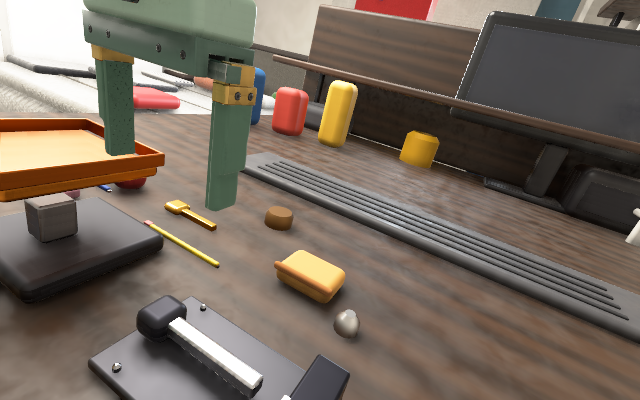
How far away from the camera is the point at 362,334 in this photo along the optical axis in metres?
0.337

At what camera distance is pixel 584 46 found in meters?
1.026

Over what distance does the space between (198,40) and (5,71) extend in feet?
9.230

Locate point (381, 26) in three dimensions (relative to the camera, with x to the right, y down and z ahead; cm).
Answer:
(29.6, -83.6, 146.5)

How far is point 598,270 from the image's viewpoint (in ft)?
2.237

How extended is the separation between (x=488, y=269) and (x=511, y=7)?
12.527 ft

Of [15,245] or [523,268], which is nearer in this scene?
[15,245]

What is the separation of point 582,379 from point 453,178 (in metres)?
0.955

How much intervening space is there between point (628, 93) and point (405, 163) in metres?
0.742

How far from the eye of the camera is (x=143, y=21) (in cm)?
17.6

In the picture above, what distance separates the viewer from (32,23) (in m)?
2.306

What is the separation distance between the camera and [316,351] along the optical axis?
0.302 metres

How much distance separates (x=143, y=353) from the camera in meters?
0.248

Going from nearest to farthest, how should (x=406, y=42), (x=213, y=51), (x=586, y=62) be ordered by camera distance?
(x=213, y=51) → (x=586, y=62) → (x=406, y=42)

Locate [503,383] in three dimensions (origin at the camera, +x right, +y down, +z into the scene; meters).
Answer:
(0.194, 0.194, 0.321)

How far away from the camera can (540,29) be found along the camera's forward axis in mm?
1070

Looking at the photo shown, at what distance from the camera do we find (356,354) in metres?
0.310

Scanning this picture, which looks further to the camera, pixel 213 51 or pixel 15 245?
pixel 15 245

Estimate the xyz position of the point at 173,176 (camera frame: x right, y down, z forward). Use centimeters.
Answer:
(-29.1, -4.7, 60.4)

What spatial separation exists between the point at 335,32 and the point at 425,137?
2.532 feet

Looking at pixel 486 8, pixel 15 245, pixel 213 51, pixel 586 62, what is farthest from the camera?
pixel 486 8

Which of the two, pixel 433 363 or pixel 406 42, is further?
pixel 406 42

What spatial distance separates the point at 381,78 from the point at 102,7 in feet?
4.875
